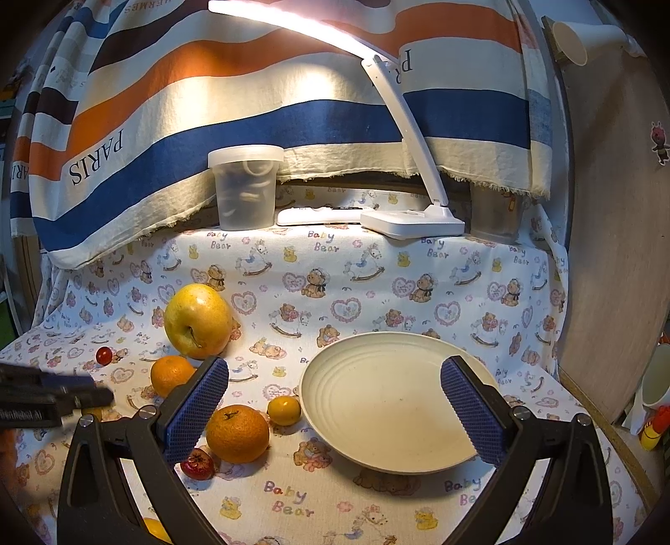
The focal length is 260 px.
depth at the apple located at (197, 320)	25.2 centimetres.
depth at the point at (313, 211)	33.9 centimetres.
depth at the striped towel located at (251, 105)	30.6 centimetres.
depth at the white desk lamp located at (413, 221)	27.2 centimetres.
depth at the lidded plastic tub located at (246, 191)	29.1 centimetres.
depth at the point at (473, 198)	31.2 centimetres.
